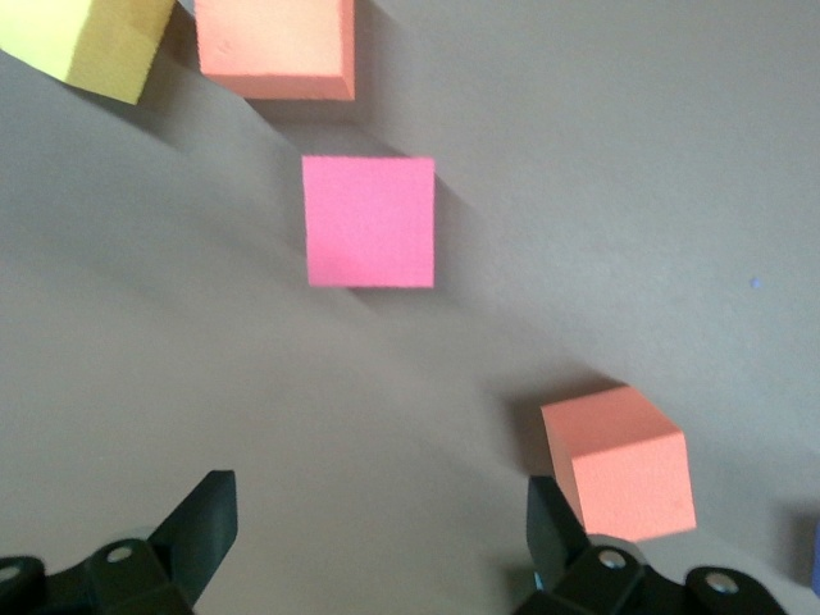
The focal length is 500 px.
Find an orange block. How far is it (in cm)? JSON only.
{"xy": [619, 454], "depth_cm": 25.8}
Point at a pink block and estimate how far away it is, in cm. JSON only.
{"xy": [368, 205], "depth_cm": 22.6}
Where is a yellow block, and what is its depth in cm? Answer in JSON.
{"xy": [98, 45], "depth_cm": 22.1}
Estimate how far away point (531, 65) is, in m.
0.268
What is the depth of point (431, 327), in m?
0.304
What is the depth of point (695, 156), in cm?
28.1
